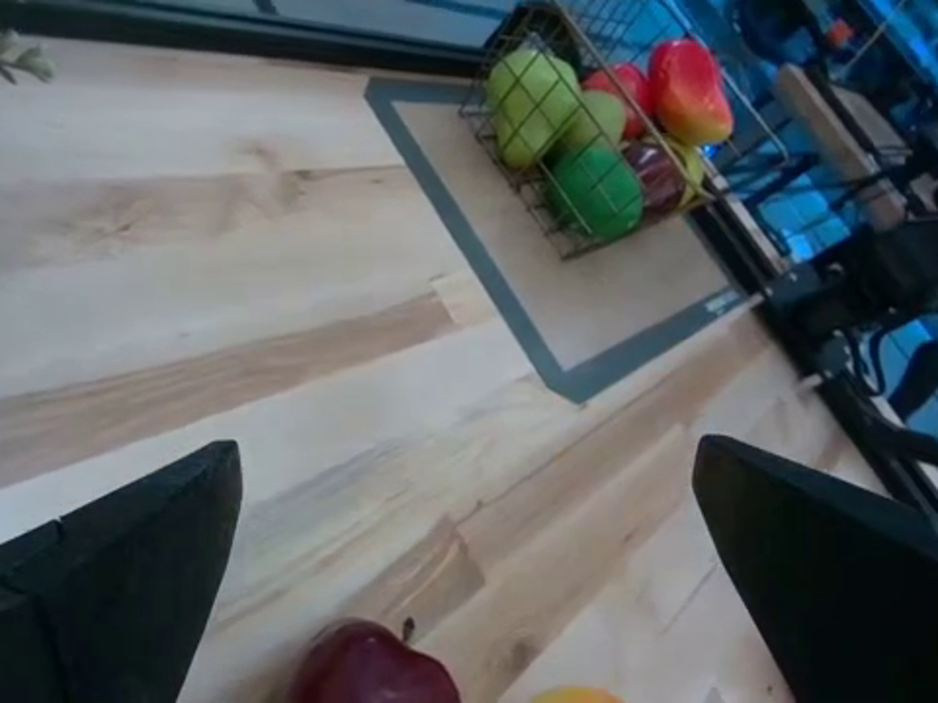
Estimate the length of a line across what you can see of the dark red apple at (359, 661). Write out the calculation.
Real size ≈ 4.9 cm
Edges: (301, 661), (438, 661)
Size in pixels = 438 − 301 = 137 px
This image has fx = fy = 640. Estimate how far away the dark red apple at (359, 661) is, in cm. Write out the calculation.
Depth = focal length × real size / size in pixels = 640 × 4.9 / 137 = 22.9 cm
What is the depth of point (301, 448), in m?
0.30
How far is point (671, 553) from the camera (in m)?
0.42
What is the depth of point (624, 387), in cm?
48.8
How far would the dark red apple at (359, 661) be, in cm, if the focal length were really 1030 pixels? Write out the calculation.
Depth = focal length × real size / size in pixels = 1030 × 4.9 / 137 = 36.8 cm
